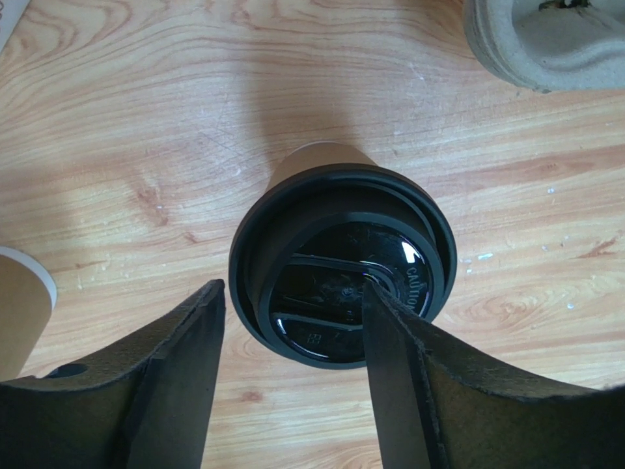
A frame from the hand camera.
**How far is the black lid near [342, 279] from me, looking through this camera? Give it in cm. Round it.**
15 cm

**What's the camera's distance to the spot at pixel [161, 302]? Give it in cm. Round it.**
28 cm

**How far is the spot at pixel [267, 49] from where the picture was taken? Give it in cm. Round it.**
21 cm

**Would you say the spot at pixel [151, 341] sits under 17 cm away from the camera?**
yes

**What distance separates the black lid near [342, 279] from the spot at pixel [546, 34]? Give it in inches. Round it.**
5 in

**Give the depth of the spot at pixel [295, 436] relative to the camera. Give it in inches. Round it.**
14 in

